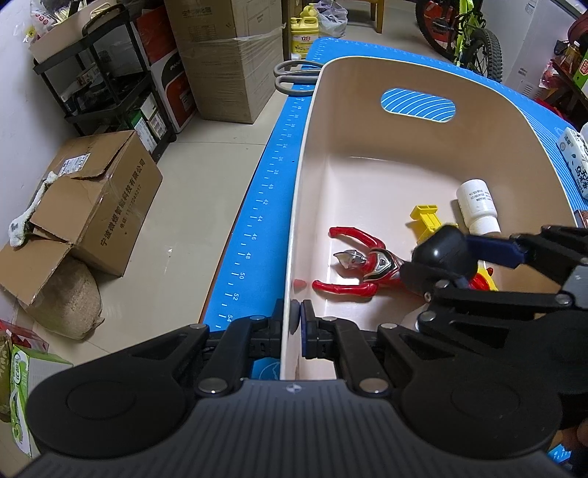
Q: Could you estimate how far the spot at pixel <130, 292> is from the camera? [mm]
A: 697 millimeters.
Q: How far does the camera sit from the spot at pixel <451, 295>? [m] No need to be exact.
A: 0.10 meters.
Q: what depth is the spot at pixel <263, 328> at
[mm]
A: 108 millimeters.
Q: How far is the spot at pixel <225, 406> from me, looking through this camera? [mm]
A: 50 millimeters.
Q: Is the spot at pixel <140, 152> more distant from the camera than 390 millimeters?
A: Yep.
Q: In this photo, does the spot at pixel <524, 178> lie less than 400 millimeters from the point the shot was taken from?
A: Yep.
